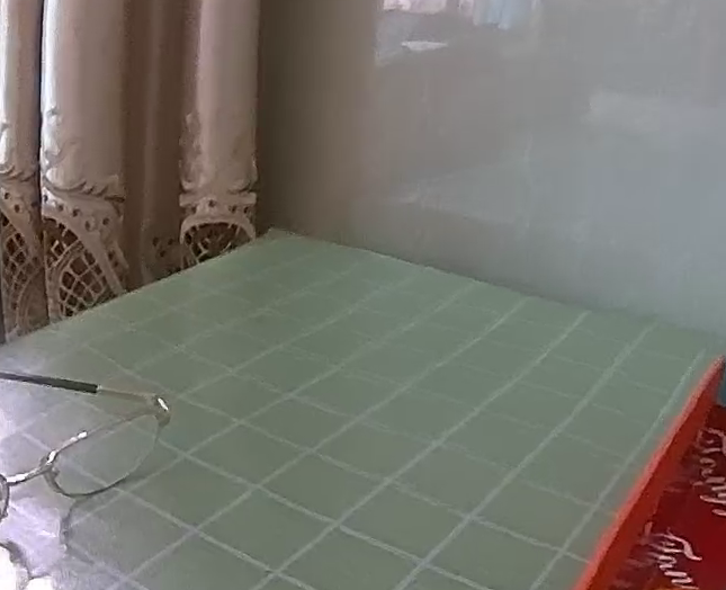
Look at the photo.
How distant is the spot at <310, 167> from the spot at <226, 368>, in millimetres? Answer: Approximately 286 millimetres.
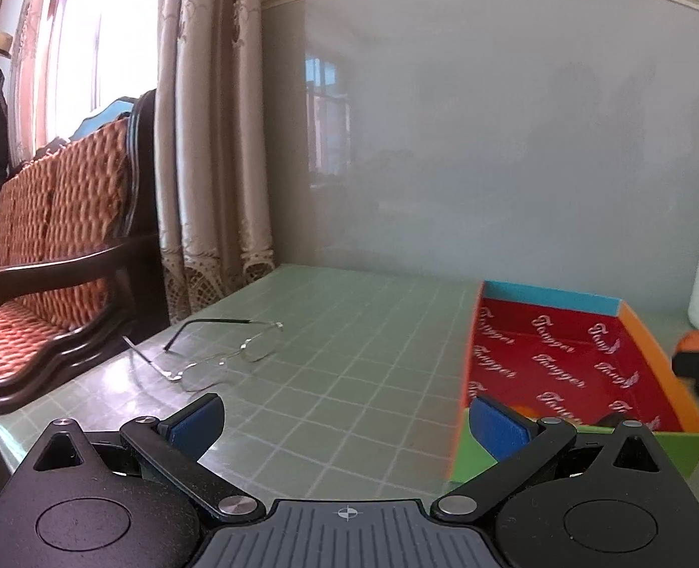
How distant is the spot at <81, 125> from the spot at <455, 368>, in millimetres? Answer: Approximately 1177 millimetres.
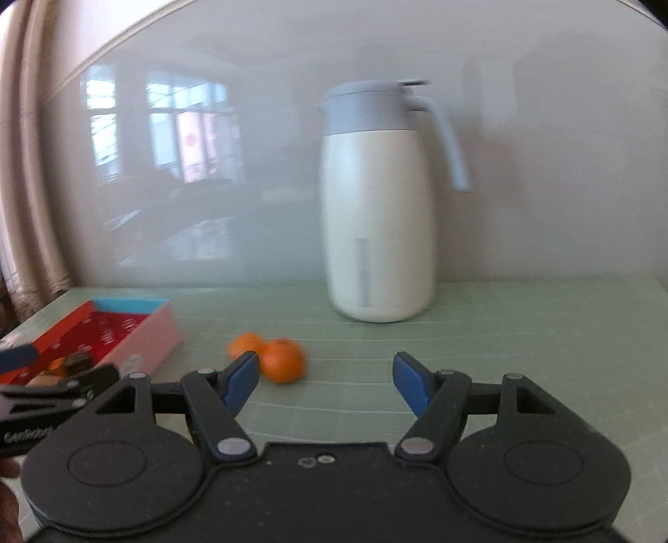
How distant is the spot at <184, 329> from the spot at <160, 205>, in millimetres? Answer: Approximately 268 millimetres.
